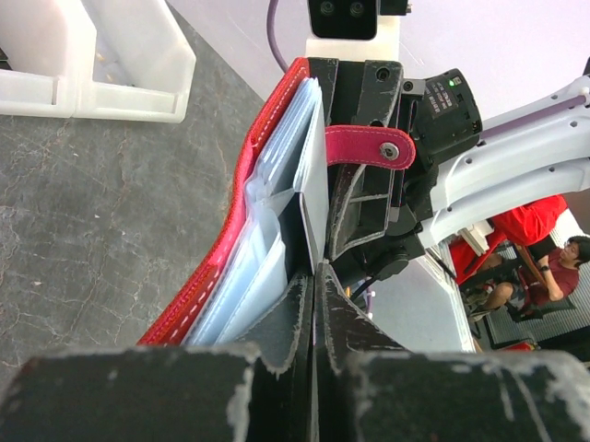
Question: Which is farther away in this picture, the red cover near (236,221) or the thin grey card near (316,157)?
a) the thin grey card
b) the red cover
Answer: a

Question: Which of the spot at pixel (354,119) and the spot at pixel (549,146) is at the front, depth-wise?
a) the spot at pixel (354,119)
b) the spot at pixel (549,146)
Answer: a

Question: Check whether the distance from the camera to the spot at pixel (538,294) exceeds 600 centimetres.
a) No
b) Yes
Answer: a

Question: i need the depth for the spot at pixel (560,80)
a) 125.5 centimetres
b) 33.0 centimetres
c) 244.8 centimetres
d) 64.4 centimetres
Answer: d

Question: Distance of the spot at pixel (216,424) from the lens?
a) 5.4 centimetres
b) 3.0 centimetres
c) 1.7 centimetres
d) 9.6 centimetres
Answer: b

